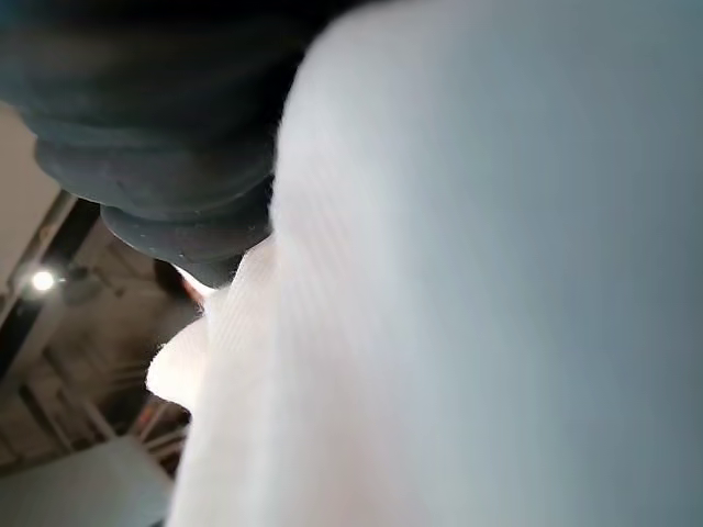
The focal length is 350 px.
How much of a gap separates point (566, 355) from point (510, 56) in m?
0.059

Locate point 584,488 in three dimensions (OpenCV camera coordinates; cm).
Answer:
(4.4, 3.7, 6.2)

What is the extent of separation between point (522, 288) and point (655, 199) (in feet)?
0.088

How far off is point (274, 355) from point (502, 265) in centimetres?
5.6

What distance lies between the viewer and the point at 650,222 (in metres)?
0.062

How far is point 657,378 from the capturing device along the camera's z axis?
61 mm

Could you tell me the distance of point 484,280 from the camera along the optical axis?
69mm

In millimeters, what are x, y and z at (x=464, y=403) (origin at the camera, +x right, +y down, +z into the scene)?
(25, 24, 70)

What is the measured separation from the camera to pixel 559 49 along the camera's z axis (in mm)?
68

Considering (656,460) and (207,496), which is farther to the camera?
(207,496)

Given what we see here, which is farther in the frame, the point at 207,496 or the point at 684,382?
the point at 207,496

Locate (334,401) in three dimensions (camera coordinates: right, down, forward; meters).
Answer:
(0.000, 0.028, 0.080)

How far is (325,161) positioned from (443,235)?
0.033m

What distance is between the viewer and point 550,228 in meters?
0.067

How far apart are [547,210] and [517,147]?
0.014 metres

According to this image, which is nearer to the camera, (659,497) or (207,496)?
(659,497)

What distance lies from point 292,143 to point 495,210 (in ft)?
0.136

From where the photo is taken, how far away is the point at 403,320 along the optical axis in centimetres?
7.5

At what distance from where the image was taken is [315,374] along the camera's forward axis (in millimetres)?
82

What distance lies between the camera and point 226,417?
9.3 cm

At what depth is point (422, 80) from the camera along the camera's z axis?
2.89 inches
